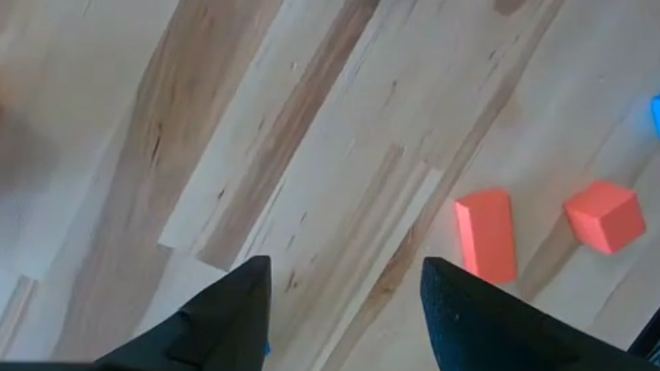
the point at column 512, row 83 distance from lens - 27cm
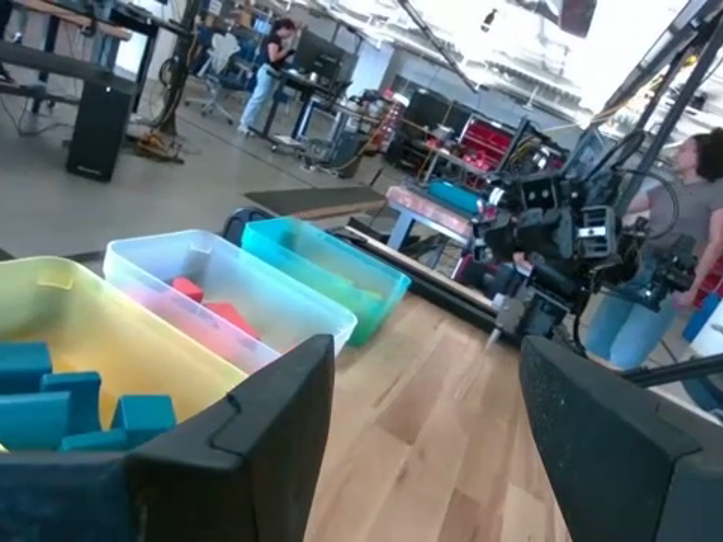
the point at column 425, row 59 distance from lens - 471cm
